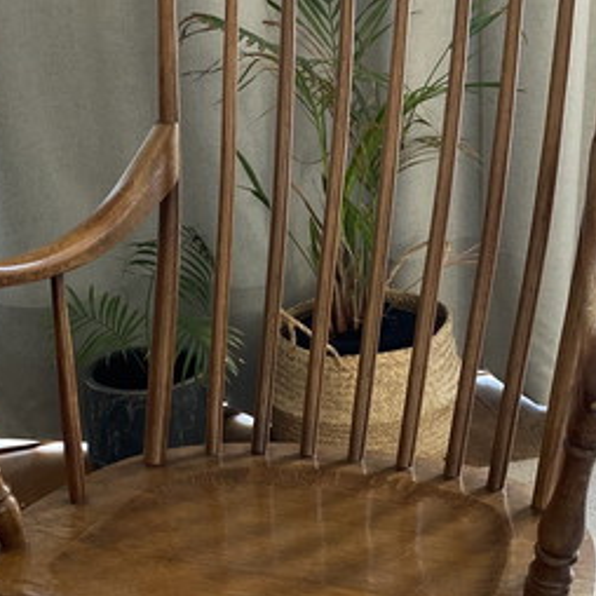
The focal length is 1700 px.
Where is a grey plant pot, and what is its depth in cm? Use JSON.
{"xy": [130, 409], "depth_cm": 229.5}
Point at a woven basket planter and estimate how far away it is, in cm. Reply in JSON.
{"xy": [381, 390], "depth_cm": 228.6}
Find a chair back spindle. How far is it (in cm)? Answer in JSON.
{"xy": [496, 174], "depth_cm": 158.7}
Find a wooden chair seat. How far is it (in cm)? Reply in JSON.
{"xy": [294, 576], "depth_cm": 145.1}
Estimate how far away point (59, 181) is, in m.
2.408
